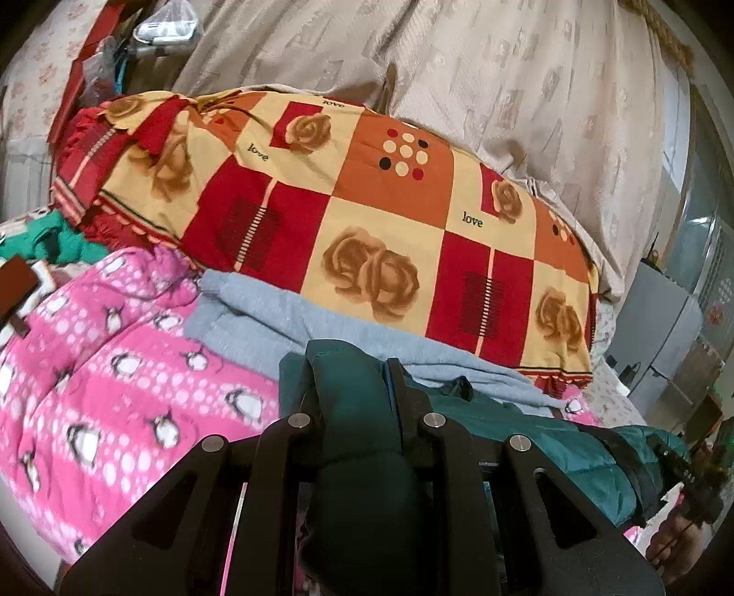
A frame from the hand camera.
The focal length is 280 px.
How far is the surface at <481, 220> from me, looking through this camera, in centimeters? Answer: 62 centimeters from the camera.
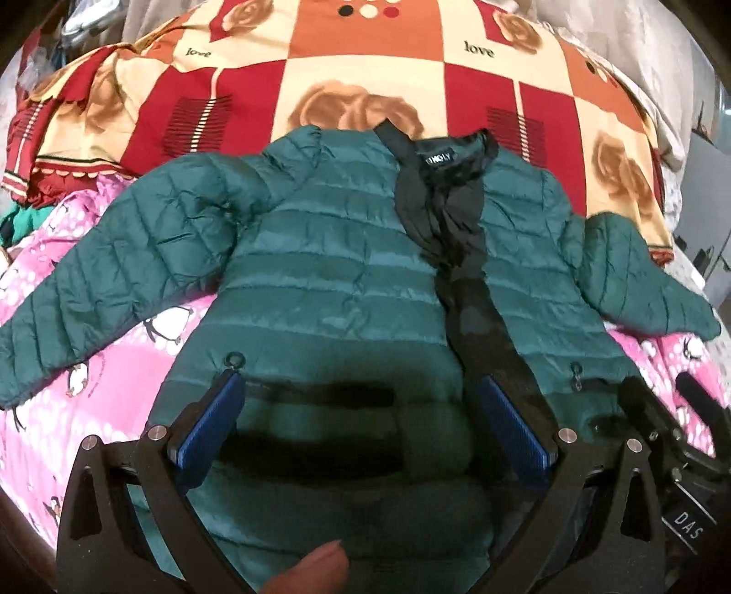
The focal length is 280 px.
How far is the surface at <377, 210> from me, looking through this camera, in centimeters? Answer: 30 centimeters from the camera.
